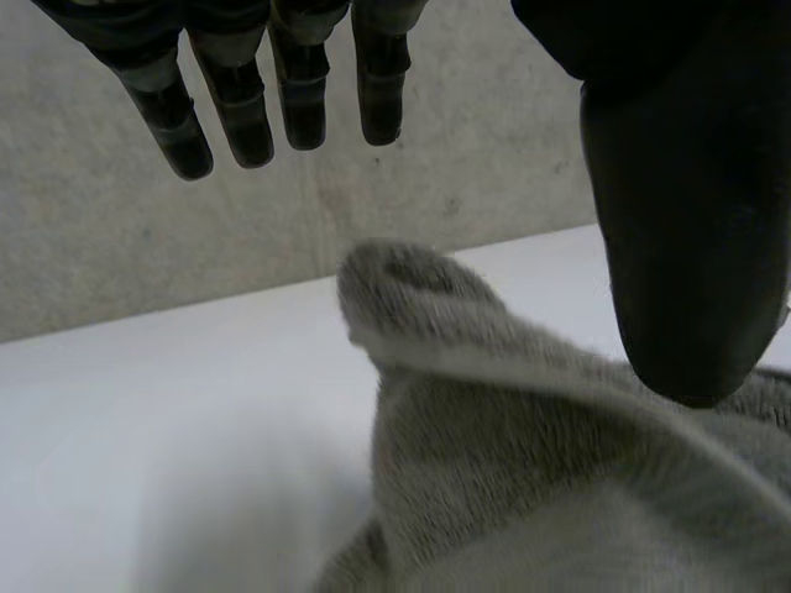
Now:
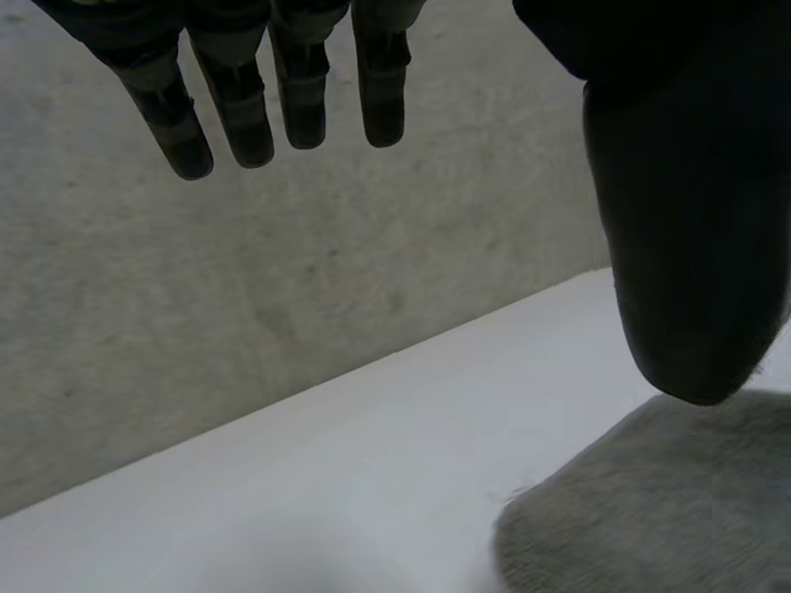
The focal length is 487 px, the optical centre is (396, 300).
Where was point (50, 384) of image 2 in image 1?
[132, 223]
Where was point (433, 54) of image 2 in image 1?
out of view
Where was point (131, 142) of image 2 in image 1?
hidden
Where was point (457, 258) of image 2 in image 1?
[520, 175]
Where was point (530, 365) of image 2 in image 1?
[566, 291]
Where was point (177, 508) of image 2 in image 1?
[231, 349]
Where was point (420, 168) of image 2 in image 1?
[504, 73]
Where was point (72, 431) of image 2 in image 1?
[147, 268]
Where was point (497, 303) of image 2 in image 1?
[549, 226]
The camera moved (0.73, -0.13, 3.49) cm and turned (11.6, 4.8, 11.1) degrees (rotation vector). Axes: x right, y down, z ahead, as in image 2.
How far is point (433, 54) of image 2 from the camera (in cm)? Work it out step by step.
Match in image 1: out of view, so can't triangulate
Depth ~ 74.7 cm
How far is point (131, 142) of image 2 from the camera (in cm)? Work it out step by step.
Match in image 1: hidden, so can't triangulate
Depth ~ 55.2 cm
